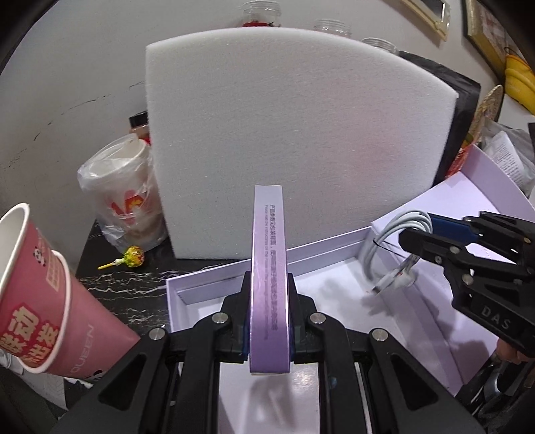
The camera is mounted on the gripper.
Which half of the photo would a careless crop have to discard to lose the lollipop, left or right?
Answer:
Left
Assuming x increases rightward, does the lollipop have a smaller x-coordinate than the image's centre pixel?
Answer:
Yes
